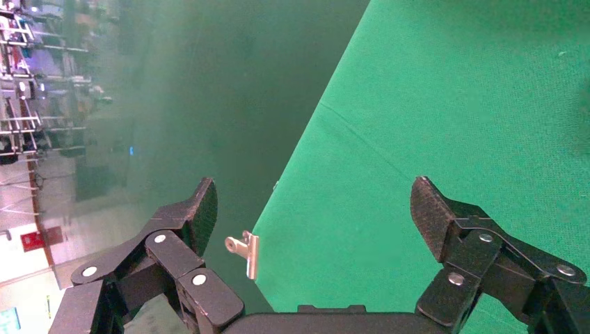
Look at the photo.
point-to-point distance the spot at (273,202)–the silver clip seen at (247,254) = 4 inches
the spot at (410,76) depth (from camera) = 10 inches
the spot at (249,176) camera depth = 18 inches
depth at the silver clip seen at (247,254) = 19 inches
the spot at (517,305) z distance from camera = 4 inches
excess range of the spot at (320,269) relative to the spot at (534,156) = 7 inches
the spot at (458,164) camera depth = 10 inches
